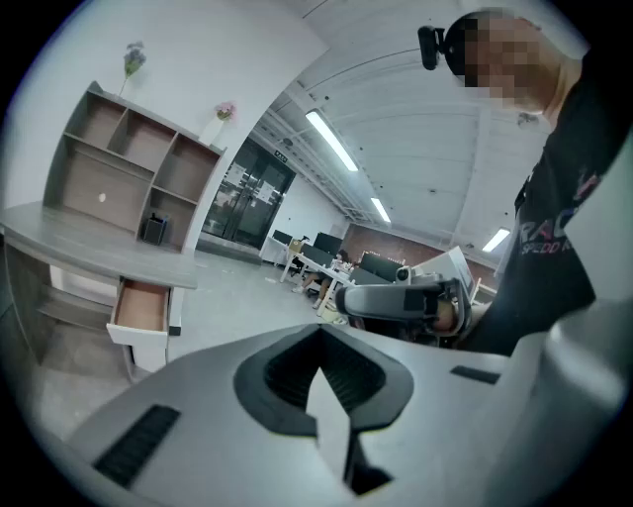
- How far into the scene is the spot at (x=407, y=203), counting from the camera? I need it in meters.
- 2.98 m
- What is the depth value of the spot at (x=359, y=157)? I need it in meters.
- 2.35 m
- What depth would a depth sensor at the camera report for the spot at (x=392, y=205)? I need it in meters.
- 3.45 m
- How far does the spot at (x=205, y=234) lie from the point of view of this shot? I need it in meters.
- 2.71 m
